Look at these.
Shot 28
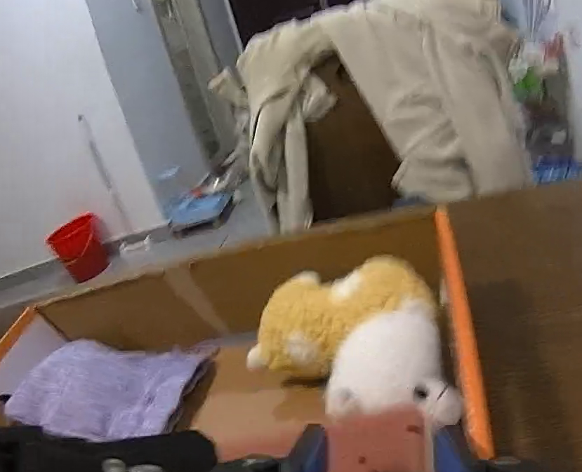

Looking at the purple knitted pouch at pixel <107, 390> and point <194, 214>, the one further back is point <194, 214>.
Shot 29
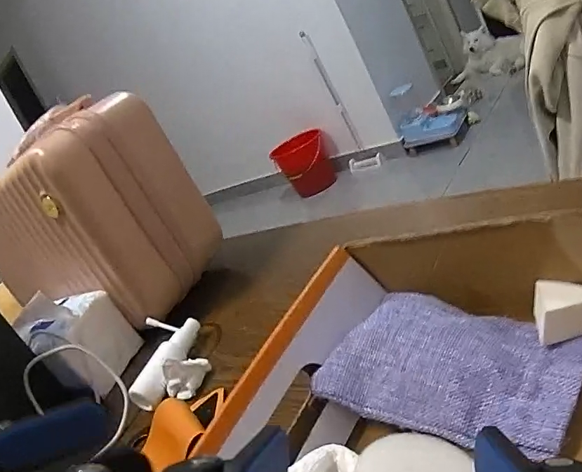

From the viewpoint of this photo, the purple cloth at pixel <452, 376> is 0.241 m away.
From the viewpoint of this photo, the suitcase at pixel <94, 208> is 0.477 m away.
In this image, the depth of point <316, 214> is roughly 2.670 m.
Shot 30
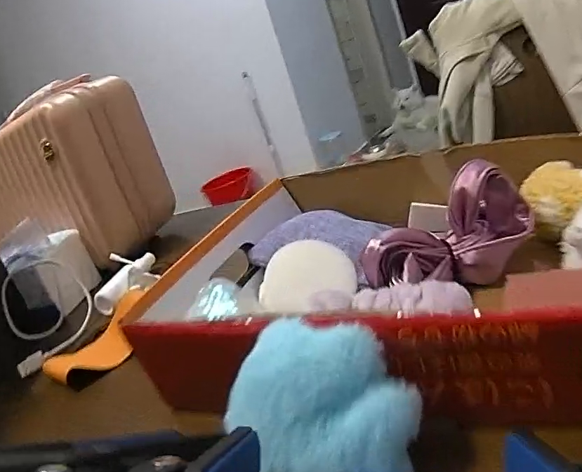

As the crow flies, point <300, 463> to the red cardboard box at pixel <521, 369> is 0.099 m.
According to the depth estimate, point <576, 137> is 0.342 m from the camera.
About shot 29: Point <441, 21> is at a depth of 3.577 m.
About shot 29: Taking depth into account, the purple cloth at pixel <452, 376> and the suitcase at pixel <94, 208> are 0.370 m apart.
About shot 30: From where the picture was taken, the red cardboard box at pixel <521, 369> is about 0.191 m away.
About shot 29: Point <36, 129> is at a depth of 0.561 m.
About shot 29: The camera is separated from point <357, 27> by 2.581 m.
